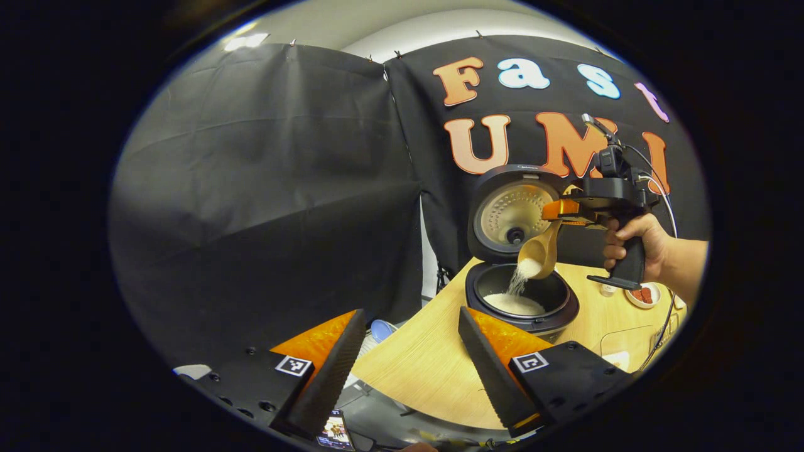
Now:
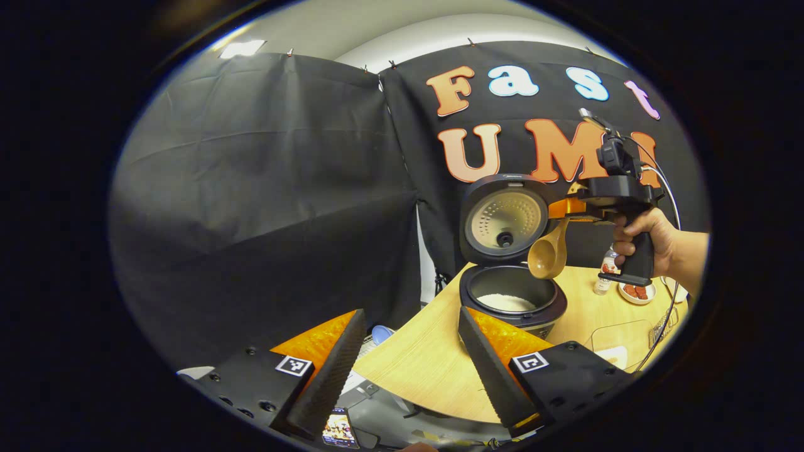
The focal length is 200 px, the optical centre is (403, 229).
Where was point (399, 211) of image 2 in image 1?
[402, 203]
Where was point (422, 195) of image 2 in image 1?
[426, 186]
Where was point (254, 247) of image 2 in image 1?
[249, 239]
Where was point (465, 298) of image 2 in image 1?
[472, 298]
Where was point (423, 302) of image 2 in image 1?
[424, 297]
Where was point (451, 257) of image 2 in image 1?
[455, 251]
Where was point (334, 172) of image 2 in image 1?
[335, 161]
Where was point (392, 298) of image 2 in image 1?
[392, 293]
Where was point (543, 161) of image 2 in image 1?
[553, 155]
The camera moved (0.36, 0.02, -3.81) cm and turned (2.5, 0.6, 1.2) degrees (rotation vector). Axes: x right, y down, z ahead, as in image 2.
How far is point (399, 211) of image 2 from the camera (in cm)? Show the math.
Same point in image 1: (402, 203)
Lens distortion: small
With the camera's turn undone = (402, 203) rotated by (-2.5, -0.6, -1.2) degrees = (399, 212)
Disparity in y = 212 - 211 = 1 px, too small to triangulate
Depth by eye ≈ 105.4 cm
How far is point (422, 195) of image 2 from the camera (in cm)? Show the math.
Same point in image 1: (426, 186)
Lens distortion: small
With the camera's turn undone = (426, 186) rotated by (-2.5, -0.6, -1.2) degrees = (423, 195)
Disparity in x = 423 - 422 = 1 px, too small to triangulate
Depth by eye ≈ 115.4 cm
